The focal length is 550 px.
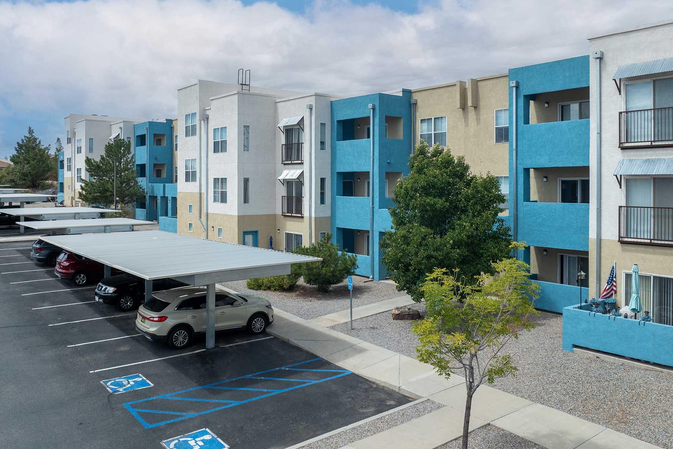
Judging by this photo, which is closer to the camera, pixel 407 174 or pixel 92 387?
pixel 92 387

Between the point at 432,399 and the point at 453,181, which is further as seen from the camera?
the point at 453,181

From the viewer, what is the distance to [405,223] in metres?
20.9

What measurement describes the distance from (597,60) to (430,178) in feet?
22.2

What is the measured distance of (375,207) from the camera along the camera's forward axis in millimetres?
28613

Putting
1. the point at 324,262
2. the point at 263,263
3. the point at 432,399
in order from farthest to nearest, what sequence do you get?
the point at 324,262 > the point at 263,263 > the point at 432,399

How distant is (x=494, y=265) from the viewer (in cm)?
1156

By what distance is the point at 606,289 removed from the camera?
1691 cm

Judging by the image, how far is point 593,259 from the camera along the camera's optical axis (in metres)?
18.6

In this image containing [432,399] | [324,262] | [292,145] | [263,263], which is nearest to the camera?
[432,399]

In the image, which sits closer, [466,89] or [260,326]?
[260,326]

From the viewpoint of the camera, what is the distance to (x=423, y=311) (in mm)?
22165

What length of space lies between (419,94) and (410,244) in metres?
11.6

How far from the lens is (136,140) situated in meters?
56.4

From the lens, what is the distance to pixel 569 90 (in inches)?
865

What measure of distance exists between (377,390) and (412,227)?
751 centimetres

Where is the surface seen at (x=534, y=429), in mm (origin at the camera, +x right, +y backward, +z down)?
(4146, -11639, 4292)

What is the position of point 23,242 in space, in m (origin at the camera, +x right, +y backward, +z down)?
(-24.38, -42.71, 1.38)

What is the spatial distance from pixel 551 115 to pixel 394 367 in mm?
13522

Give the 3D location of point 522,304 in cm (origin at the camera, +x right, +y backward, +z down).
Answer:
(350, -1039, 151)

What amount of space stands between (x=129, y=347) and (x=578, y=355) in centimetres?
1384

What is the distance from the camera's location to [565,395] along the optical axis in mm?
13496

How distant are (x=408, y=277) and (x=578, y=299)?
660 centimetres
